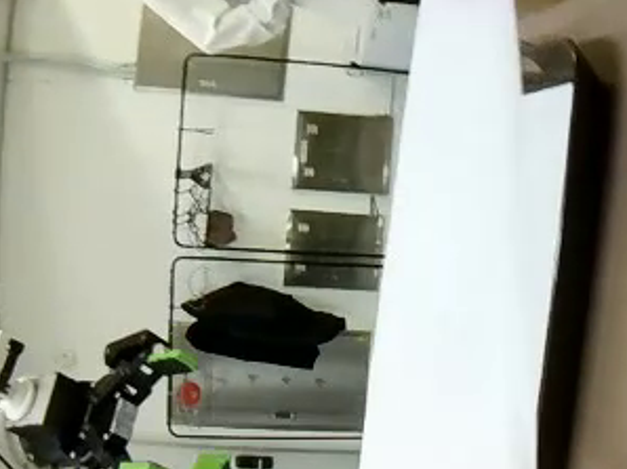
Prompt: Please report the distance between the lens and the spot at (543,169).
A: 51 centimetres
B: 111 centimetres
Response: A

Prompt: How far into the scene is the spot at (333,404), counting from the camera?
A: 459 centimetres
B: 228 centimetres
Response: A

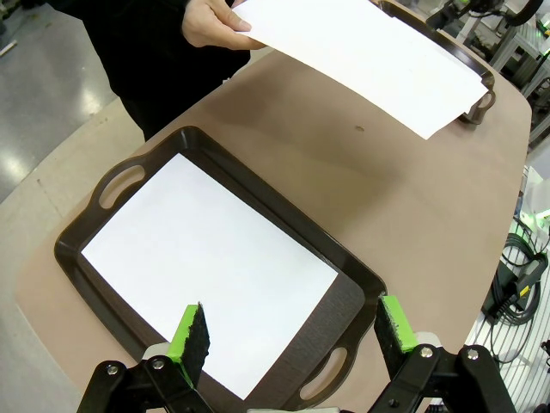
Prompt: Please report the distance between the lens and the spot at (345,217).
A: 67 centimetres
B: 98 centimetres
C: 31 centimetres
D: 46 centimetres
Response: D

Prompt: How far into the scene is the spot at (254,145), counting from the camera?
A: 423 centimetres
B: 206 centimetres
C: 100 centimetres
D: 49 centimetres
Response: D

